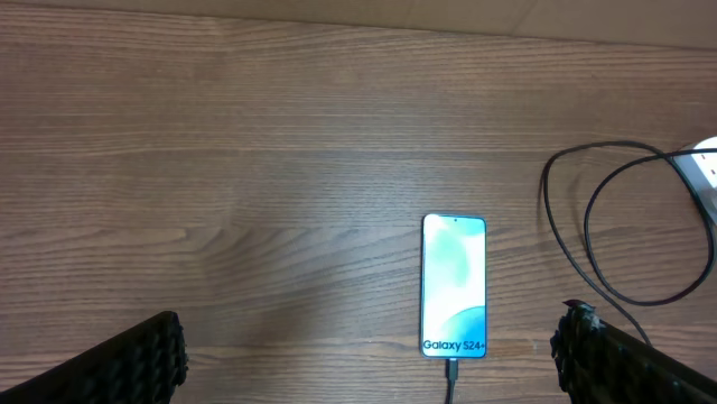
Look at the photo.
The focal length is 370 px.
Want the white adapter farther from the image centre? Push it from which side, left or right? left
Suppose the white adapter moved straight down the image without any sideways drift. Would it end up in the right half of the frame? yes
